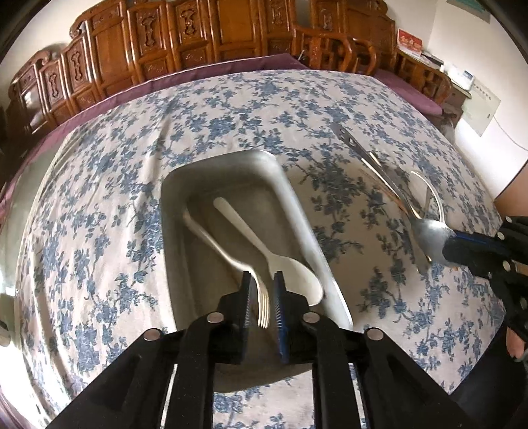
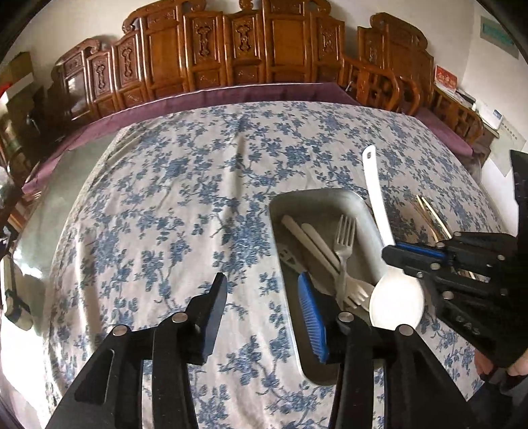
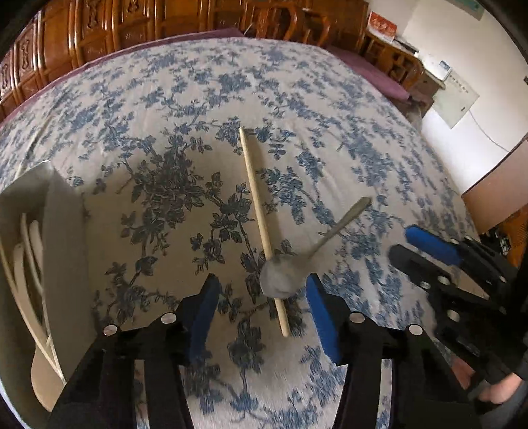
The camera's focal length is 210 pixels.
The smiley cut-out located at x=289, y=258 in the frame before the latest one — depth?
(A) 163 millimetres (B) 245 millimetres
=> (B)
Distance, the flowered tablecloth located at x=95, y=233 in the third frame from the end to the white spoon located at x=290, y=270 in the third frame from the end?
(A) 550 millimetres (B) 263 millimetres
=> (B)
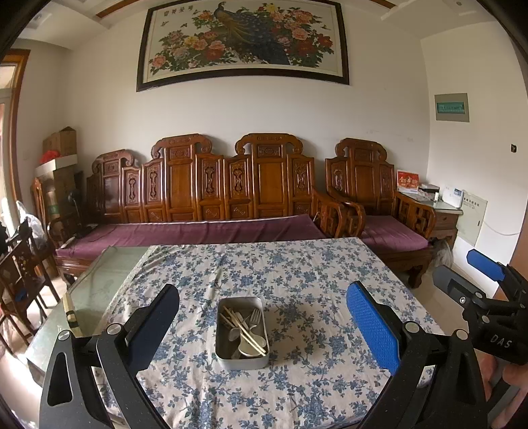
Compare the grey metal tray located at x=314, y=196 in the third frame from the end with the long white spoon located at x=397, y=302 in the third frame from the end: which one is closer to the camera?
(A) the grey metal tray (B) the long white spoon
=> (B)
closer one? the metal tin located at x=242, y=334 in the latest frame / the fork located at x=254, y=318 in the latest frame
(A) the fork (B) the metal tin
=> (B)
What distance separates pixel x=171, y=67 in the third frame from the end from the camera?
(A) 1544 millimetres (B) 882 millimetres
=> (B)
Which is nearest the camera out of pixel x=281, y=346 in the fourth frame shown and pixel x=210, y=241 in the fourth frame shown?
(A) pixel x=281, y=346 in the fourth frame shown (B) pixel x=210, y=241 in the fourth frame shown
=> (A)
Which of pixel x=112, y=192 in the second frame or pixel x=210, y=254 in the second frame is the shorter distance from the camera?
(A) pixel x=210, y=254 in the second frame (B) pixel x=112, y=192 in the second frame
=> (A)
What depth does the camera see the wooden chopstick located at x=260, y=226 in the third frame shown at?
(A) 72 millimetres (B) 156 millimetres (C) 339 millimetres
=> (B)
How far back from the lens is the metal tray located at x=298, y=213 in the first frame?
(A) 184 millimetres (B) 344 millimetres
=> (A)
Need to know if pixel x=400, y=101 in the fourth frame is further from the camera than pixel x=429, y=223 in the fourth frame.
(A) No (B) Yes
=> (B)
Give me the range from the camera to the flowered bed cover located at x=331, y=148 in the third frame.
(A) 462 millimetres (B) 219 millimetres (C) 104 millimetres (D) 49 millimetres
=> (B)
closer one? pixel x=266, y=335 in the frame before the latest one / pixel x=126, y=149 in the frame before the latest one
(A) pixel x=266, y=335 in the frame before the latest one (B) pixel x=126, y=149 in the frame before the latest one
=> (A)
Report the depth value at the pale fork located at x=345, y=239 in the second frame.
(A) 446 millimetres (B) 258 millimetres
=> (B)
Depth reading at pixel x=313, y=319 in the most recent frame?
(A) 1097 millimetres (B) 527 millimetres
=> (B)
